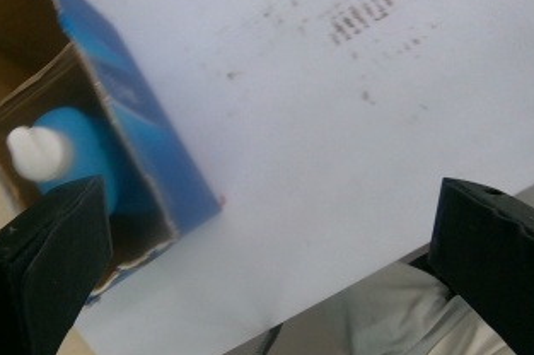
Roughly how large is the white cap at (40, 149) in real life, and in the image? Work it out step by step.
Physical size ≈ 3.3 cm
Opposite edges: (40, 127), (40, 181)
Size in pixels = 181 − 127 = 54 px
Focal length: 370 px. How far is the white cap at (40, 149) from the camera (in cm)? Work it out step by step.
Distance from the camera = focal length × physical size / size in pixels = 370 × 3.3 / 54 = 22.6 cm
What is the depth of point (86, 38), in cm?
28.0
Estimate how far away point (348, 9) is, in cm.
38.7
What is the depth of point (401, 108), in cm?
38.0
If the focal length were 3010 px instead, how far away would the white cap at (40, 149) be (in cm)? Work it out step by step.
Distance from the camera = focal length × physical size / size in pixels = 3010 × 3.3 / 54 = 183.9 cm
